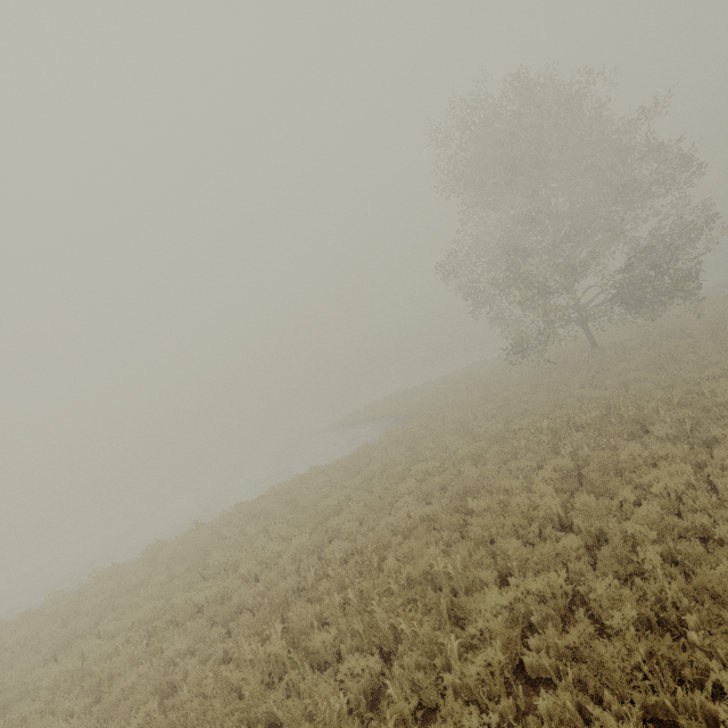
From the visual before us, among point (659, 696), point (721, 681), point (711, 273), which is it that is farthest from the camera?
point (711, 273)

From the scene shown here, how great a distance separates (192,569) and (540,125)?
1067 inches

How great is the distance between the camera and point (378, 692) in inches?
219

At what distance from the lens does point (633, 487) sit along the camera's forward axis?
26.2 feet

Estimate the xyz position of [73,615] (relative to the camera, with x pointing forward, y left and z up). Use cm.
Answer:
(1183, 944, -819)

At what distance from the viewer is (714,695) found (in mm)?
3994

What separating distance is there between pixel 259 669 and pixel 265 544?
5675 millimetres

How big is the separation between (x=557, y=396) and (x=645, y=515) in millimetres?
11435

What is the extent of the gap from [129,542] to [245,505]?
9389mm

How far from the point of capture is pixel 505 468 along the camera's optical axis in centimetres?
1133

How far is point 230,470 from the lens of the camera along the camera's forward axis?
33.4 m

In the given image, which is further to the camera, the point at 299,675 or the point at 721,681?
the point at 299,675

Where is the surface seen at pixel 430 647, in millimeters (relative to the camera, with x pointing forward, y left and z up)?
(5625, -1028, -4386)

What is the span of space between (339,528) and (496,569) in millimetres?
5449

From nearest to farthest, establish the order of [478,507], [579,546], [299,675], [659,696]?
[659,696] < [299,675] < [579,546] < [478,507]

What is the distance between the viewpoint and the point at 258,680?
18.9ft

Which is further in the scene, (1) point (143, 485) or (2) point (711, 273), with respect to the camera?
(2) point (711, 273)

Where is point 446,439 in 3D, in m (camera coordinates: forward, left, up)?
(15.95, -3.61, -3.31)

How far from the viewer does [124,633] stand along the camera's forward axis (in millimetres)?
9375

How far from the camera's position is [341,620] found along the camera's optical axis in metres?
6.77

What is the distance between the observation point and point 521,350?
22.5 m

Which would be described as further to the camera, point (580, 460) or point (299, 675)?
point (580, 460)

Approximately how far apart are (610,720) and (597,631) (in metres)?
1.05
